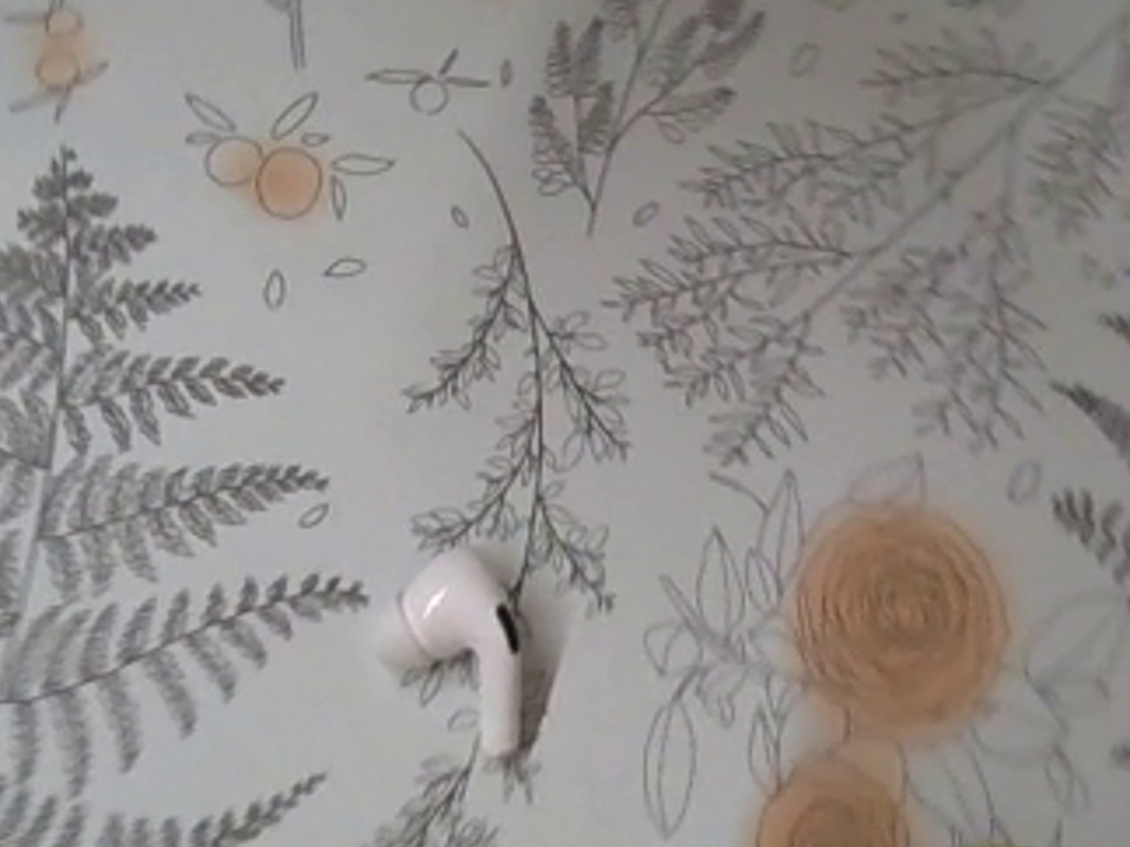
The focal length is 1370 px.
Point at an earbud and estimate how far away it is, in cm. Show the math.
Pixel: (456, 610)
Edge pixels: (410, 589), (521, 691)
Size in the image = sqrt((521 - 410)^2 + (691 - 589)^2) = 151 px
Actual size ≈ 2.4 cm
Depth = focal length * actual size / size in the image = 1370 * 2.4 / 151 = 21.8 cm
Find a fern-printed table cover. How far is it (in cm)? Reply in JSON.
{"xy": [939, 127], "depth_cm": 26.7}
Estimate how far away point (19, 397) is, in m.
0.216
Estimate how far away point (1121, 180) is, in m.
0.272
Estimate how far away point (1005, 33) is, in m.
0.276
